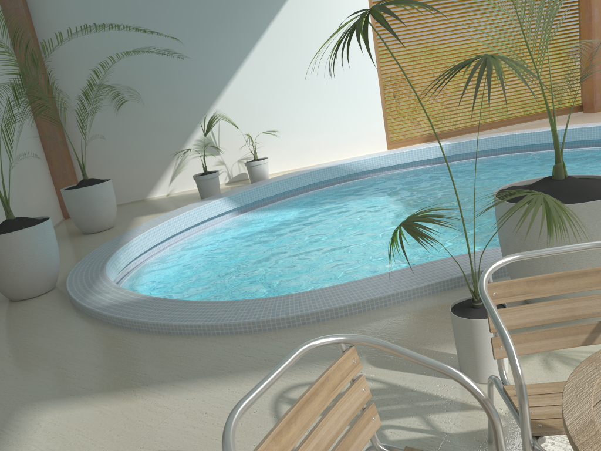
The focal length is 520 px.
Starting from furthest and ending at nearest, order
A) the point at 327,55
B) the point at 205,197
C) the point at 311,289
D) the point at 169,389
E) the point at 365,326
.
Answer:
the point at 327,55 → the point at 205,197 → the point at 311,289 → the point at 365,326 → the point at 169,389

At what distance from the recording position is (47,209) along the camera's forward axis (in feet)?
25.6

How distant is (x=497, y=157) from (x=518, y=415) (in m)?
7.76

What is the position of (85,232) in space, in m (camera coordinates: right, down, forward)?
(-2.89, 0.09, 7.00)

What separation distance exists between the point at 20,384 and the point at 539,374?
284cm

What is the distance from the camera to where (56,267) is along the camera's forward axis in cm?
478

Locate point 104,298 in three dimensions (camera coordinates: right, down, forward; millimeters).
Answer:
(-1538, 574, 4089)

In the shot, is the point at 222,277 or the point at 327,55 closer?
the point at 222,277

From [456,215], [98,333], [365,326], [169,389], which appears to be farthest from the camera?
[456,215]

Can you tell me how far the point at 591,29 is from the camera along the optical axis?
945 cm

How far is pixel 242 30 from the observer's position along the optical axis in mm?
8651

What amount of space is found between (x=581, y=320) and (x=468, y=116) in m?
14.3

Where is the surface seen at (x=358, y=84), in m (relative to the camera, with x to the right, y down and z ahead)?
(1.03, -2.48, 9.20)

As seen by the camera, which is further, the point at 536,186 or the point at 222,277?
the point at 222,277

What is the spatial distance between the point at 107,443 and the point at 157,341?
1.00 meters

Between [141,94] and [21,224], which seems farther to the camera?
[141,94]

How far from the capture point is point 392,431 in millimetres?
2118

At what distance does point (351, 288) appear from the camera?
3.44m

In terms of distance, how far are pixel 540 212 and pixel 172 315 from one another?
2355mm

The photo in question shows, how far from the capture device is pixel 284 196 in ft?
27.4

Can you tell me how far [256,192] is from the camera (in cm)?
787

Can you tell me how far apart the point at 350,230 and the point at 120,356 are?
3.30 m

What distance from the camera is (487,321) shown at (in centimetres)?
222
